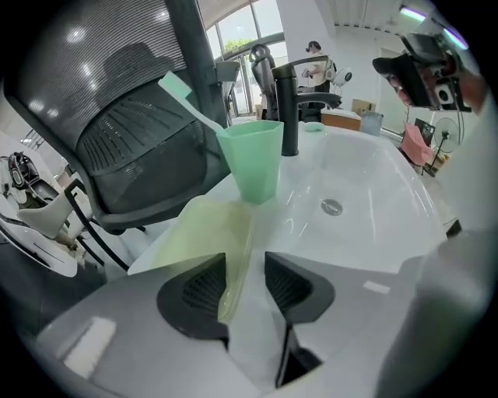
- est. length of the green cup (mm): 101
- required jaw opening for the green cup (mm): 57
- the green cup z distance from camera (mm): 101
